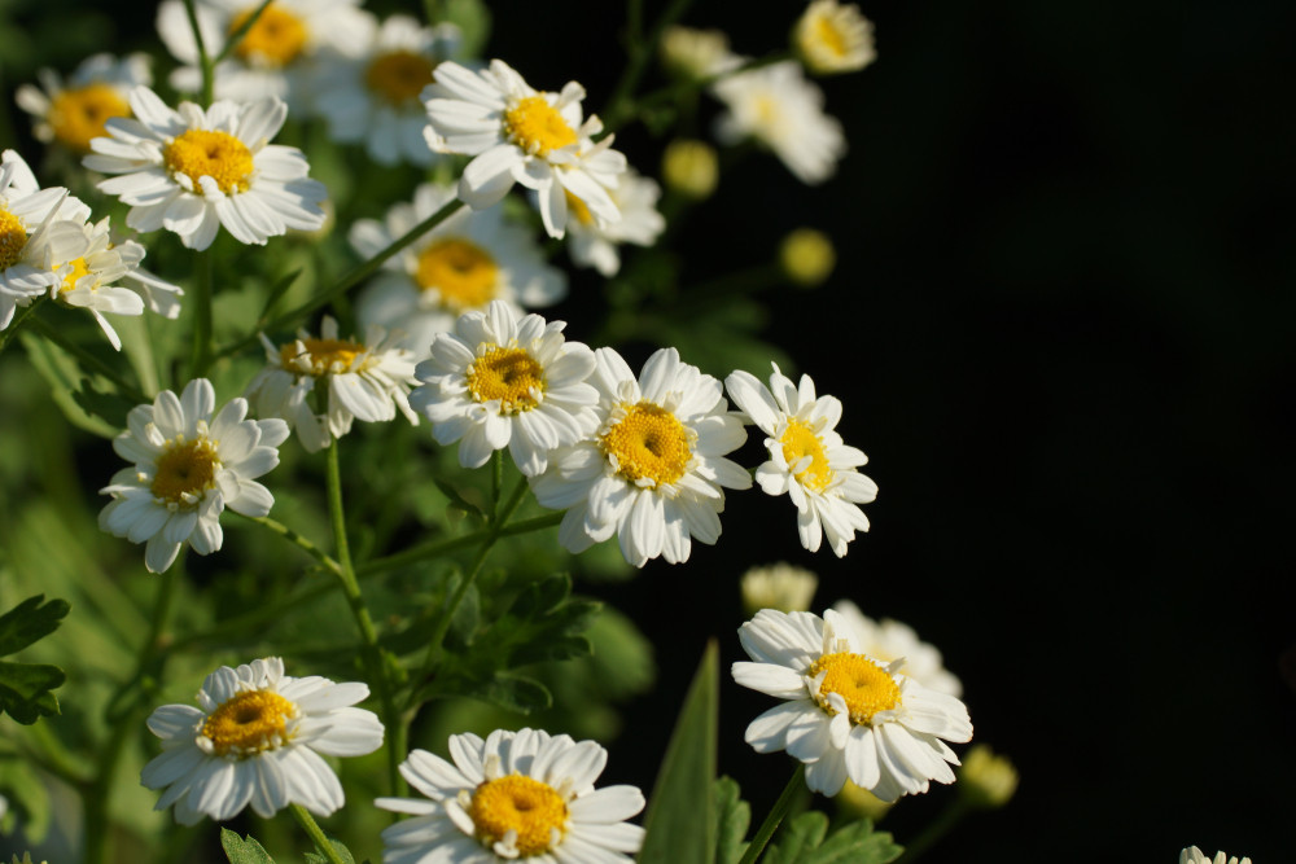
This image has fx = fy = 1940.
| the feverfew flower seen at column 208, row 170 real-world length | 0.02 m |
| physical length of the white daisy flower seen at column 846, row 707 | 0.02 m |
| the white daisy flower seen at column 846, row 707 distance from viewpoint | 0.16 m |
